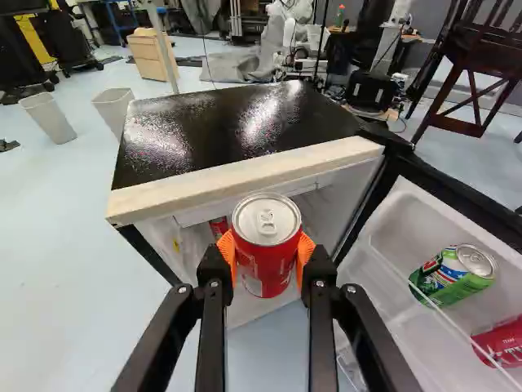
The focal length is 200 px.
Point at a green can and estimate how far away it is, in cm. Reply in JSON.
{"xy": [461, 269], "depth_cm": 25.6}
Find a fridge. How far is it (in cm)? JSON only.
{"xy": [383, 211], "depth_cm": 33.6}
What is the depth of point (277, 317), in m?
0.859
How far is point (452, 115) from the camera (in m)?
2.310
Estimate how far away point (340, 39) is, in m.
2.173
